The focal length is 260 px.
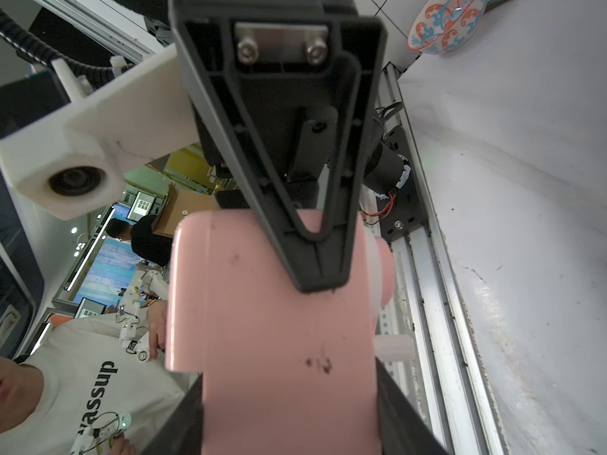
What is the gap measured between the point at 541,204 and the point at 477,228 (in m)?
0.056

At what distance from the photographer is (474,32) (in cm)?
39.7

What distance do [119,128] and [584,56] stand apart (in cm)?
42.3

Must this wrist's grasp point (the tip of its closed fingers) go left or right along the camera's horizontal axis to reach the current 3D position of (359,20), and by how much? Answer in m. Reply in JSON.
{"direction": "right", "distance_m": 0.020}

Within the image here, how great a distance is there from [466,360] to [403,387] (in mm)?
77

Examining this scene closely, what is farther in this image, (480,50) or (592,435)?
(480,50)

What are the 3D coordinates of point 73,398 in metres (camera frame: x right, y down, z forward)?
(-0.553, 0.383, 0.585)

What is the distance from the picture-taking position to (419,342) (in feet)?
0.984

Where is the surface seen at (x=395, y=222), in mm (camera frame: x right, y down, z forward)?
(138, -7, 391)

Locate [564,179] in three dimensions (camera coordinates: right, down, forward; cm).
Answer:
(24.3, -4.2, 24.9)

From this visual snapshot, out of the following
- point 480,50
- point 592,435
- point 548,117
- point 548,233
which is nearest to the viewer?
point 592,435

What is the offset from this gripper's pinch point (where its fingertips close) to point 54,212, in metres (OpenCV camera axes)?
(-0.106, -0.057, 0.013)

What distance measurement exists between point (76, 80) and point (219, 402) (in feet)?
0.418

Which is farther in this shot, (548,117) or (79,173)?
(548,117)

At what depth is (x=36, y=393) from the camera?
1.825ft

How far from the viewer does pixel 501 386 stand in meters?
0.229

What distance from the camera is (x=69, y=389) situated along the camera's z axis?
1.952 ft

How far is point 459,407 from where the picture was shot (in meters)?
0.247

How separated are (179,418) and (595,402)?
273 mm

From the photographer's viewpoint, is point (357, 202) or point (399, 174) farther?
point (399, 174)

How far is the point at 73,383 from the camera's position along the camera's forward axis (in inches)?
23.79

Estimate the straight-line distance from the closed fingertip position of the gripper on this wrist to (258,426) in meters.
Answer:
0.027

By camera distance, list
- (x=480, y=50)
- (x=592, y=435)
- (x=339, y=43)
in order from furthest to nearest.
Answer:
(x=480, y=50)
(x=592, y=435)
(x=339, y=43)

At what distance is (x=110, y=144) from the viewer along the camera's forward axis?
10.9 cm

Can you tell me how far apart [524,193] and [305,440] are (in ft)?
1.029

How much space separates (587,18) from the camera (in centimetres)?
28.8

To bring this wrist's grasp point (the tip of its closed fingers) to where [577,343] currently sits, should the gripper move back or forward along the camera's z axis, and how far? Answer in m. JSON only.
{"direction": "forward", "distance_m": 0.109}
